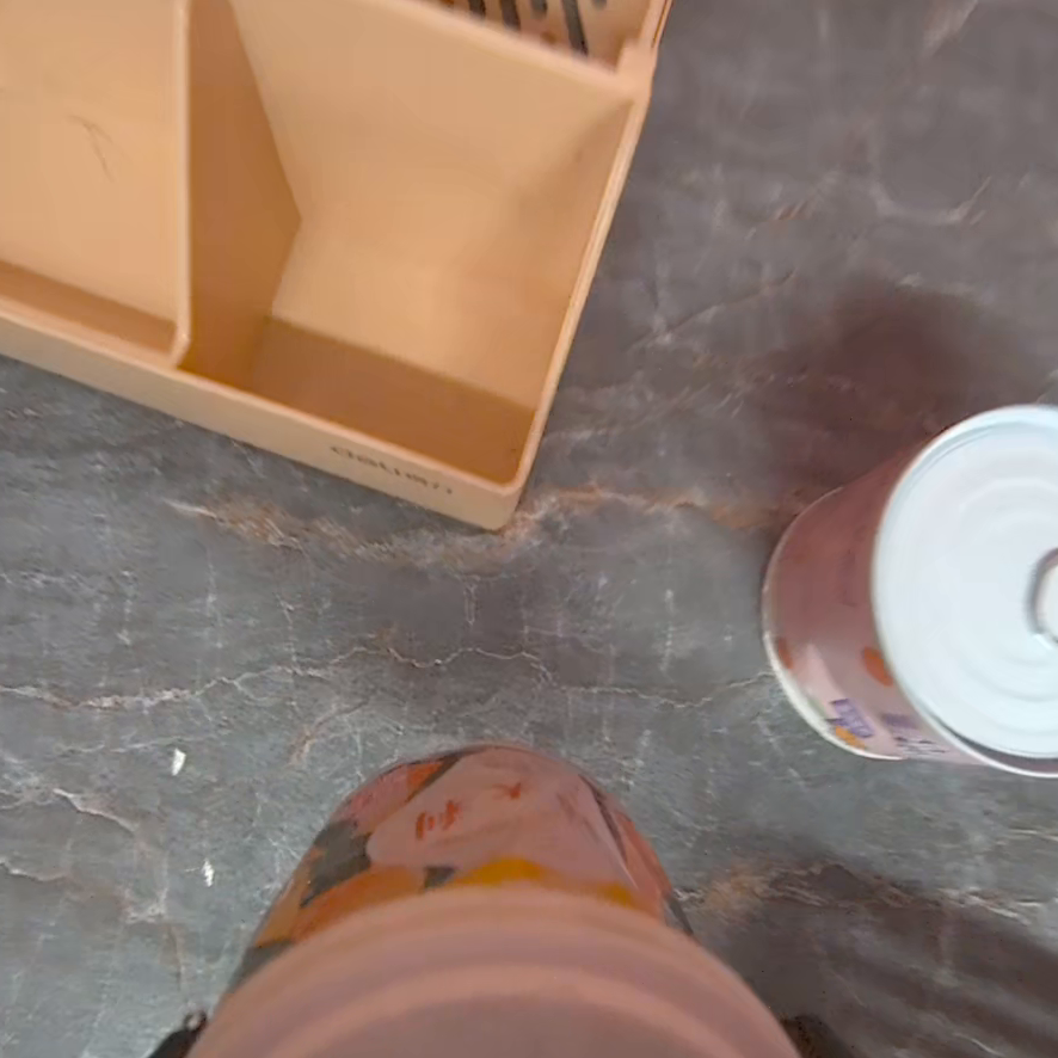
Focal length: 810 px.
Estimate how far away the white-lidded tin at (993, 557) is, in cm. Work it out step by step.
Actual span: about 7.3 cm
Edge pixels: (971, 760), (1011, 406)
Apparent span = sqrt((1011 - 971)^2 + (760 - 406)^2) = 356 px
Distance from the camera = focal length * actual span / apparent span = 810 * 7.3 / 356 = 16.6 cm
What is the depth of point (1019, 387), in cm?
24.4
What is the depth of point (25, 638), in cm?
22.1
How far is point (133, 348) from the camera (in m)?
0.183
